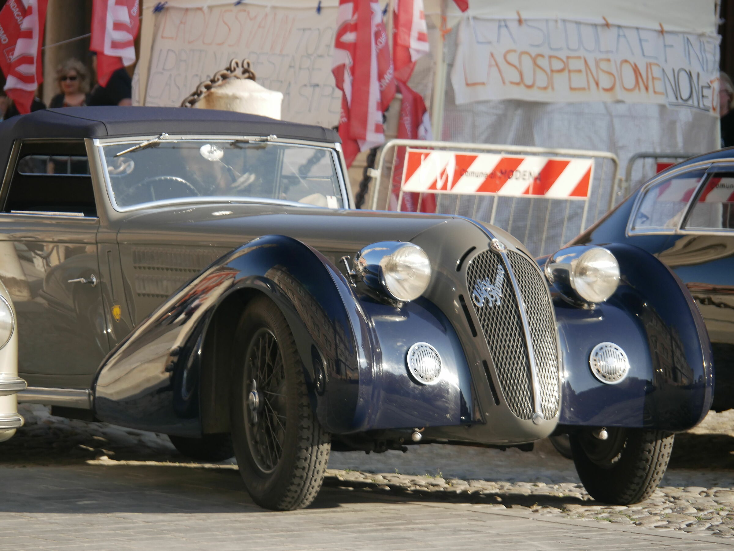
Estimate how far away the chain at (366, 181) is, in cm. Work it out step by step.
Opposite edges: (375, 147), (357, 209)
Physical size ≈ 34.1 cm
Size in the image = √((375 - 357)² + (209 - 147)²) = 65 px
Focal length ≈ 5750 px
Depth = focal length · physical size / size in the image = 5750 · 34.1 / 65 = 3016.5 cm
